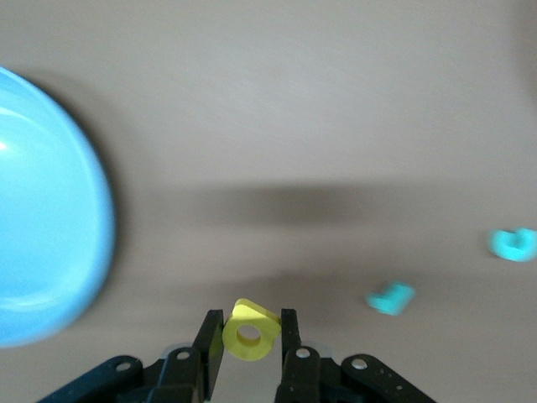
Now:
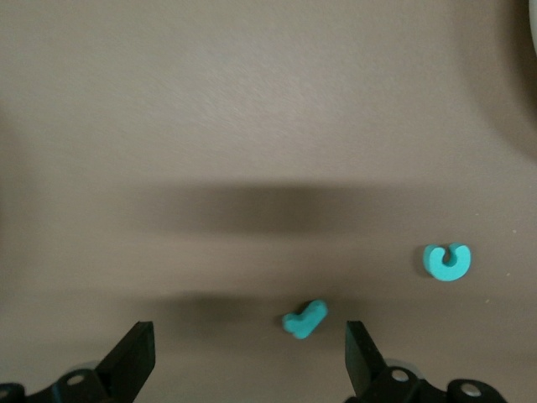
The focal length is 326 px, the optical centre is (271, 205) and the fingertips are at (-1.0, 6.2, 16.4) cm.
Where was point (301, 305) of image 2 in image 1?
[380, 285]
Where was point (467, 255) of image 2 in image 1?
[534, 238]
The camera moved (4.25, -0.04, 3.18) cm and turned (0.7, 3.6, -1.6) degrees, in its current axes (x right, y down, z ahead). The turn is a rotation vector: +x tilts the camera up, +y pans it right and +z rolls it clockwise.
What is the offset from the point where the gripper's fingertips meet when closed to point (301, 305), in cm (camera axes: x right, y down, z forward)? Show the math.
Match in image 1: (380, 285)
Lens distortion: small
With the camera's turn undone = (380, 285) rotated by (-0.7, -3.6, 1.6) degrees = (356, 290)
Shift in x = 356 − 301 = 55 px
Pixels from centre = 356 − 271 = 85 px
Depth = (focal length × move right − pixels from centre × move ahead) / shift = (326 × 4.25 − 85 × 3.18) / 55 = (1385.5 − 270.3) / 55 = 1115.2 / 55 = 20.3 cm
Right of the camera = (x − centre x) × depth / focal length = (301 − 271) × 20.3 / 326 = 1.9 cm
Down from the camera = (y − centre y) × depth / focal length = (305 − 205) × 20.3 / 326 = 6.2 cm
Offset = (right, down, depth) − fingertips = (1.9, 6.2, 20.3) − (-1.0, 6.2, 16.4) = (2.9, 0.0, 3.9) cm
Between the fingers? no
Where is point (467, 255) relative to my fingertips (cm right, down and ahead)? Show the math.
Match in image 1: (534, 238)
Lens distortion: small
With the camera's turn undone = (534, 238) rotated by (-0.7, -3.6, 1.6) degrees = (501, 247)
Shift in x = 501 − 467 = 34 px
Pixels from centre = 501 − 271 = 230 px
Depth = (focal length × move right − pixels from centre × move ahead) / shift = (326 × 4.25 − 230 × 3.18) / 34 = (1385.5 − 731.4) / 34 = 654.1 / 34 = 19.2 cm
Right of the camera = (x − centre x) × depth / focal length = (467 − 271) × 19.2 / 326 = 11.5 cm
Down from the camera = (y − centre y) × depth / focal length = (255 − 205) × 19.2 / 326 = 2.9 cm
Offset = (right, down, depth) − fingertips = (11.5, 2.9, 19.2) − (-1.0, 6.2, 16.4) = (12.5, -3.3, 2.8) cm
Between the fingers? no
